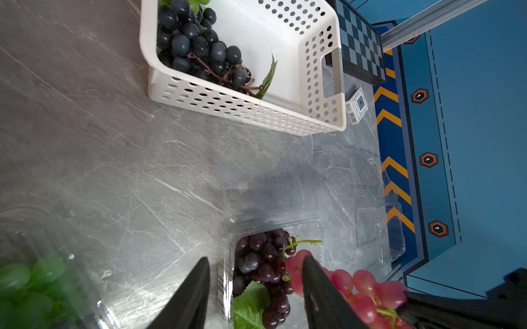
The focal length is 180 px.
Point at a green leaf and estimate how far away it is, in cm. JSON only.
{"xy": [251, 303], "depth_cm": 20.2}
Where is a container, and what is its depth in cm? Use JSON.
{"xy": [46, 251], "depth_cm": 15.0}
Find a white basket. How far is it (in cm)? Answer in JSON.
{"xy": [286, 29], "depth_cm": 35.7}
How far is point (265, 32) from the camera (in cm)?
33.0
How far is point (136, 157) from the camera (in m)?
0.195
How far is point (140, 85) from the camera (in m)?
0.204
